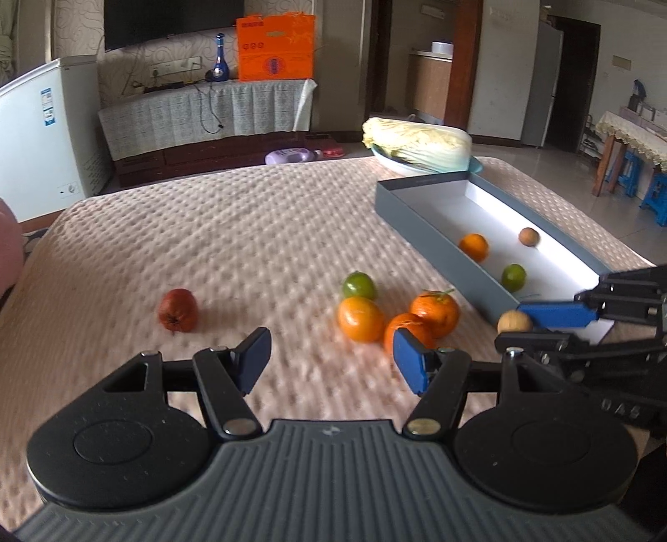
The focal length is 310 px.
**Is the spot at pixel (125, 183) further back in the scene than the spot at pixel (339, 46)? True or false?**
False.

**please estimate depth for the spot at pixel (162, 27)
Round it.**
Its depth is about 1.2 m.

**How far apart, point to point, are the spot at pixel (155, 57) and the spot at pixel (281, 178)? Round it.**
I get 1.8 m.

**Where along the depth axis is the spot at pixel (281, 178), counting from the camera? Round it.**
Depth: 0.5 m.

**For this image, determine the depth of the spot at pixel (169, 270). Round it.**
I'd estimate 0.3 m.

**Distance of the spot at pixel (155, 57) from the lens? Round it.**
The camera is 1.4 m from the spot at pixel (155, 57).

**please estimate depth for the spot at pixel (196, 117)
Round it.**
Maybe 1.4 m.

